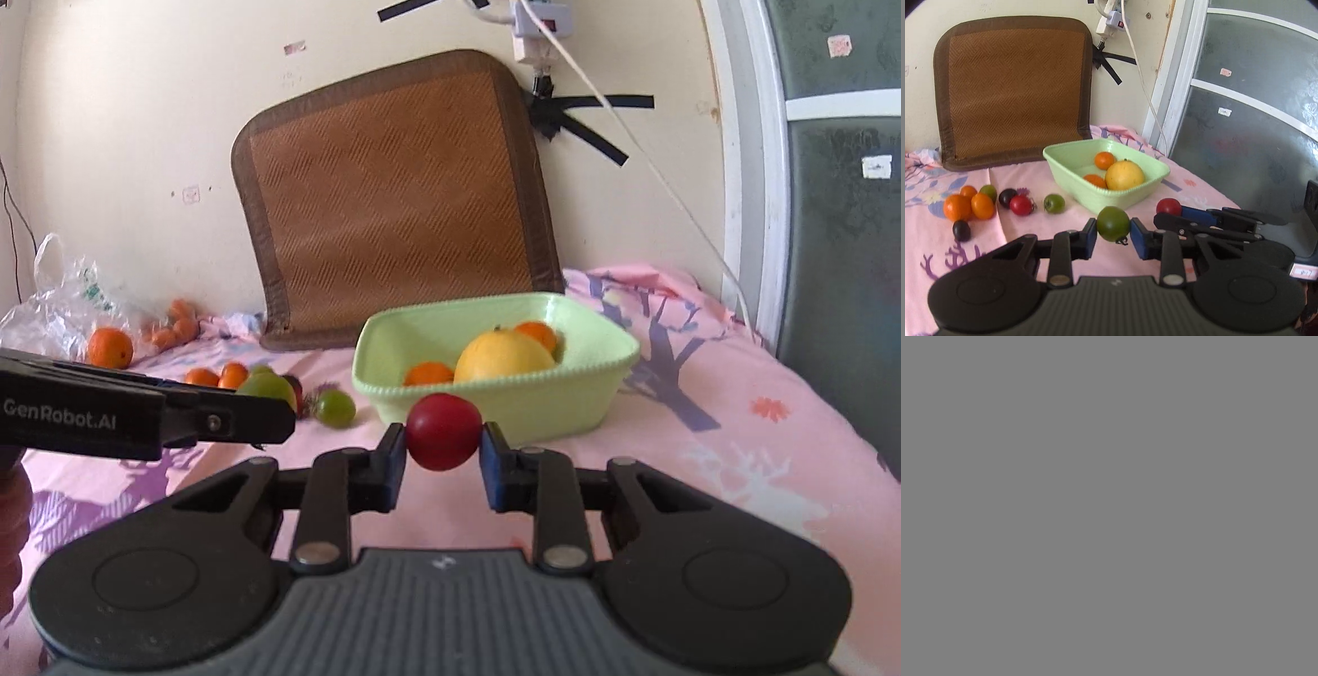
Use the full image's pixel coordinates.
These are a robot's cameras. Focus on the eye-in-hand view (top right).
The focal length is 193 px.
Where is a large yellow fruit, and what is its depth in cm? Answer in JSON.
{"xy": [1124, 174], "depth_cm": 28.5}
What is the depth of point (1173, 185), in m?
0.400
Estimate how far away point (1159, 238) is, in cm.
10.5
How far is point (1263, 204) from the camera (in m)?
0.414
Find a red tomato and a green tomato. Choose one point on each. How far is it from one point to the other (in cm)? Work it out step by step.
Red tomato: pixel (1021, 204), depth ≈ 21.8 cm
Green tomato: pixel (1112, 223), depth ≈ 14.2 cm
Offset across the image ≈ 11.6 cm
Depth offset = 21.8 - 14.2 = 7.6 cm
Straight-line distance = √(offset across the image² + depth offset²) = √(11.6² + 7.6²) = 13.9 cm
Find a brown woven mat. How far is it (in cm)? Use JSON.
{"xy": [1013, 90], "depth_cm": 35.5}
